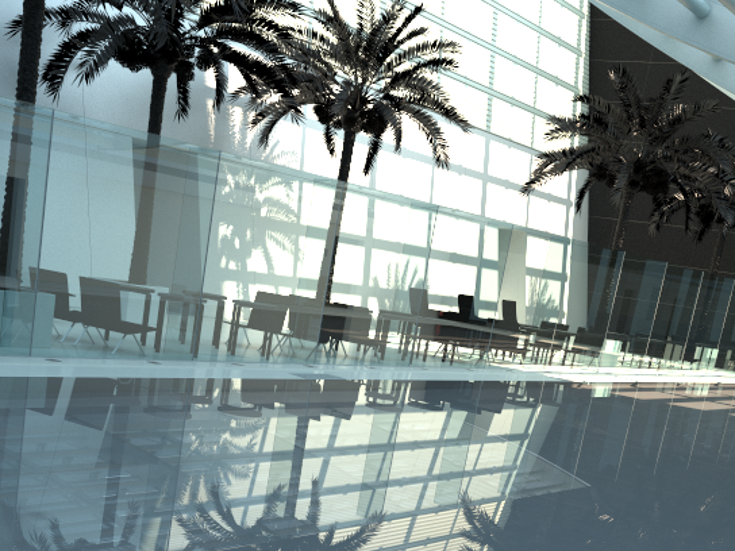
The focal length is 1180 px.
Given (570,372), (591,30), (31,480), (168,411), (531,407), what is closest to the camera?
(31,480)

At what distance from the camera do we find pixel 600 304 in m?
27.0

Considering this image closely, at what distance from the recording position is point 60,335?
44.5 feet

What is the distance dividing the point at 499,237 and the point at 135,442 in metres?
14.0

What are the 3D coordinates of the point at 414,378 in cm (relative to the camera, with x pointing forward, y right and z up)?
(1876, 74, -159)

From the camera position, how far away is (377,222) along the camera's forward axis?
1892cm

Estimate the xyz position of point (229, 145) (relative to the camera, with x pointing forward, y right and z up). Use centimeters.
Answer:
(2622, -295, 267)

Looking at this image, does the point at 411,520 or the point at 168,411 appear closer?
the point at 411,520

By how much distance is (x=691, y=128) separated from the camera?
136 ft

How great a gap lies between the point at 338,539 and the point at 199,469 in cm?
184

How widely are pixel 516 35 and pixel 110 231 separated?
26.4 metres

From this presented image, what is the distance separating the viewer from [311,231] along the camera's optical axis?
1749 cm

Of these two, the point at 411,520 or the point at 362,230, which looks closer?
the point at 411,520

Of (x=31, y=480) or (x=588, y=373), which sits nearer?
(x=31, y=480)

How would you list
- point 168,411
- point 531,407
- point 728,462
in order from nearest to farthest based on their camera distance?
point 168,411 → point 728,462 → point 531,407

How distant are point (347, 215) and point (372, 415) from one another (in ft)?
17.9

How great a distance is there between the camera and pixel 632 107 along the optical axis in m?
29.5

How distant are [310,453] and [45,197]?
4.99 m

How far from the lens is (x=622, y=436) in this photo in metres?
15.2

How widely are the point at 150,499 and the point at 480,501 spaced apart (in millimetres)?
2887

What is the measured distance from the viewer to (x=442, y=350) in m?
21.3

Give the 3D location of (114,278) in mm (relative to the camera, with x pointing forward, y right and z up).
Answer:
(14226, -2999, -16)

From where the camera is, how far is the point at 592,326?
26.8m
